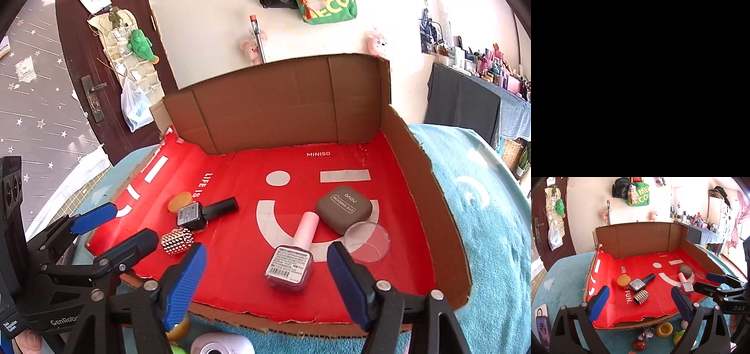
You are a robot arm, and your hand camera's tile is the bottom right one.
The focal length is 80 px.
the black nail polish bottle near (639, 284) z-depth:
20.1 cm
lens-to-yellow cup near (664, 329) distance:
12.0 cm
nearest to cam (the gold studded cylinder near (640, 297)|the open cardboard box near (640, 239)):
the gold studded cylinder
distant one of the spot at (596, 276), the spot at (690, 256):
the spot at (690, 256)
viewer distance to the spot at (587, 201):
78.8 cm
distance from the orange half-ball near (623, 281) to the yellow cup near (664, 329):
15.0 cm
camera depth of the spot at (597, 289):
17.5 cm
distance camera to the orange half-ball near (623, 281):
21.2 cm
